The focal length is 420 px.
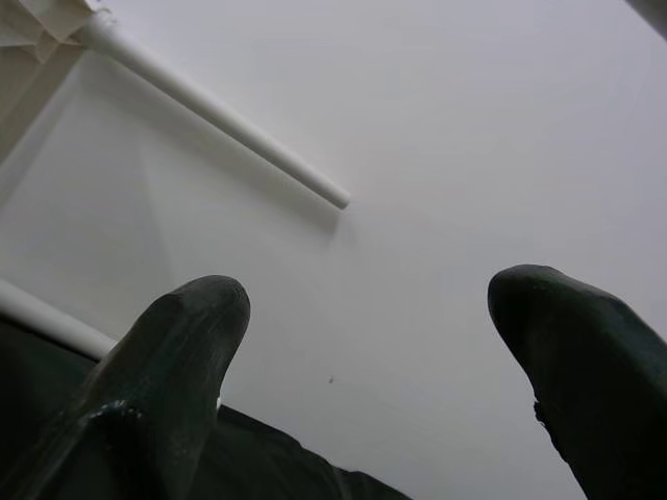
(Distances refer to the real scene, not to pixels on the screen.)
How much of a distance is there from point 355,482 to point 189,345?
0.596 metres

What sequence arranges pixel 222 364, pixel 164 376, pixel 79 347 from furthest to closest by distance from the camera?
pixel 79 347 → pixel 222 364 → pixel 164 376

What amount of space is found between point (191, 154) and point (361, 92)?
0.819 ft

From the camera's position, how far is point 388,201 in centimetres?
61.1

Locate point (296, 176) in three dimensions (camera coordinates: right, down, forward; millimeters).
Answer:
(-45, -92, 568)

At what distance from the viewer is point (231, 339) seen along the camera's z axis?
8.8 cm

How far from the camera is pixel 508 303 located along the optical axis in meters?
0.094

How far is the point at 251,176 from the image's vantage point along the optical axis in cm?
58.2

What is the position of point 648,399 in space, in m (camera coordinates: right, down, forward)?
(0.045, 0.022, 0.058)

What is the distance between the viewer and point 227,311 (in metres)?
0.084

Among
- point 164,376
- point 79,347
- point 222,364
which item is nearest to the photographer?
point 164,376

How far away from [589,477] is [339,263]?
544mm

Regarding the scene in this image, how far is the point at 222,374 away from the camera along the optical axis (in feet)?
0.283

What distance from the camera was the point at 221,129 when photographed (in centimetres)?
54.5

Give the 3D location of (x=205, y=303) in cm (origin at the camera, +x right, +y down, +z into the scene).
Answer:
(-2.3, 1.1, 7.7)

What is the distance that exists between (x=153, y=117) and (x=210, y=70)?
0.321 ft

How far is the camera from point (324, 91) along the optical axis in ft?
1.895

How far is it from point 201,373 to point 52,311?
1.905 ft

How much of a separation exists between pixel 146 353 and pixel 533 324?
0.240 feet

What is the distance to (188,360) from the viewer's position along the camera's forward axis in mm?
66

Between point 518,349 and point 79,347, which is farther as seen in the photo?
point 79,347
